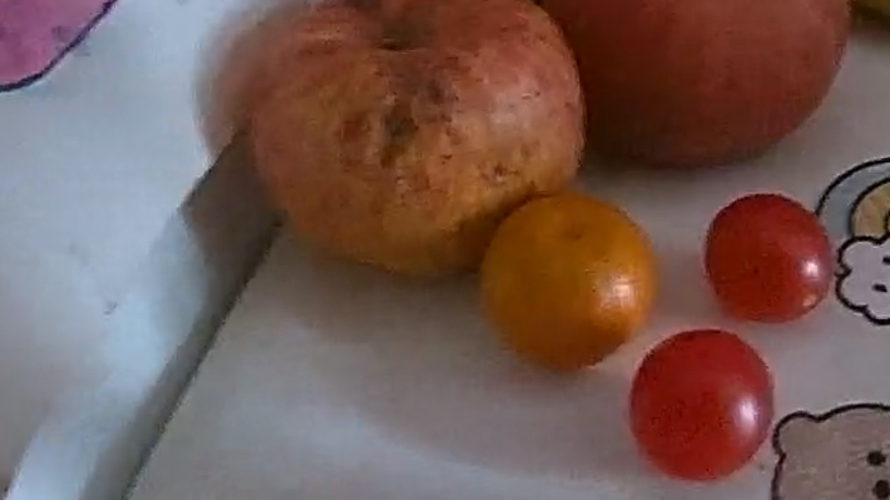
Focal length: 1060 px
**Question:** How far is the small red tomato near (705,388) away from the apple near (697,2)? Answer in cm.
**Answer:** Roughly 8.4 cm in a straight line.

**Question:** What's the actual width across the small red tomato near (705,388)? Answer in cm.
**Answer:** Something like 2.4 cm.

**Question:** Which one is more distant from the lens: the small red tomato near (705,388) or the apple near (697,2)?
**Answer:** I think the apple.

